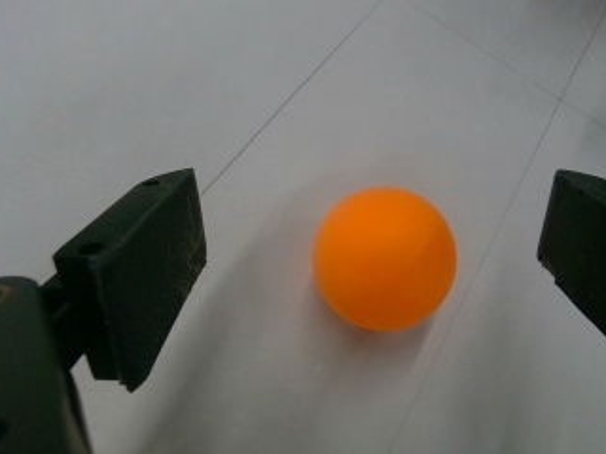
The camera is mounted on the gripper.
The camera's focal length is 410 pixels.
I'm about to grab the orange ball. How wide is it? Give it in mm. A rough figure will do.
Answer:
37 millimeters.
